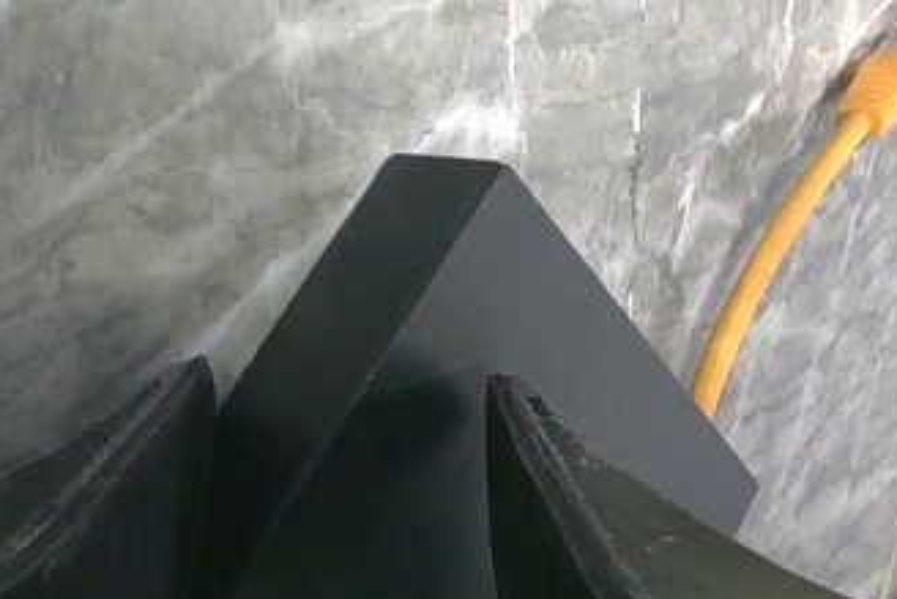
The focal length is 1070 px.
Once the photo is flipped top to bottom, which side of the frame holds the yellow plug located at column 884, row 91, right or left? Answer: right
Should someone behind the camera, looking the same way, grab the yellow plug with their right or left hand if they want to reach across their body? Answer: left
